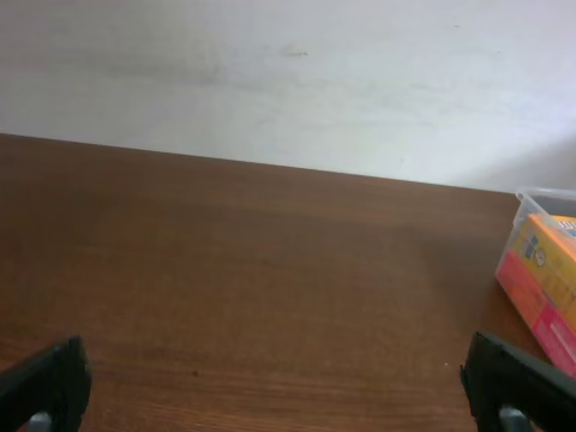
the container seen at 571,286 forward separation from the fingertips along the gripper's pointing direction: 18.3 cm
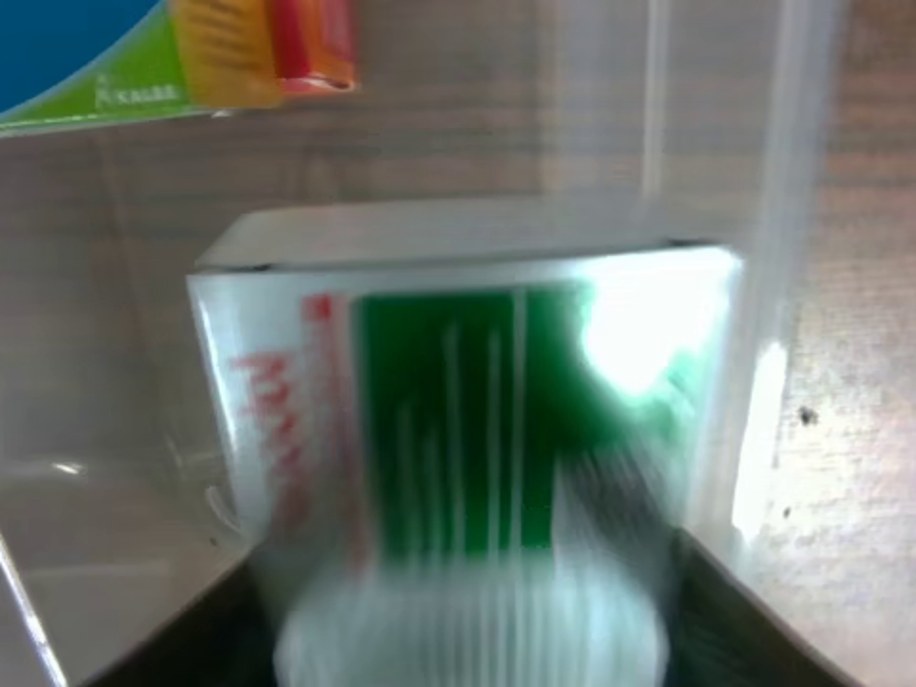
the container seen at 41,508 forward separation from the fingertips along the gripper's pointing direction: 8.0 cm
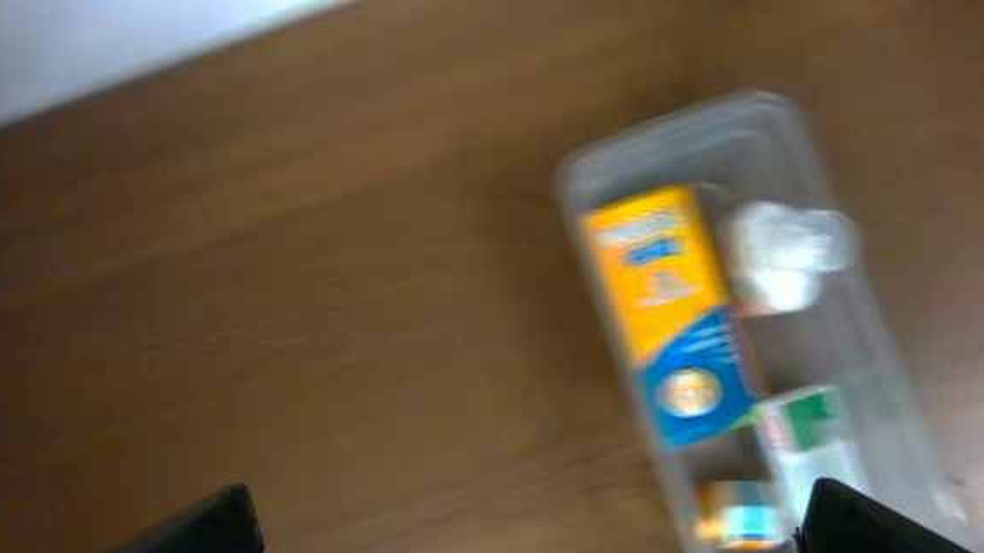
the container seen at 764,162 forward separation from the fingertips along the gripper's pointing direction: 34.6 cm
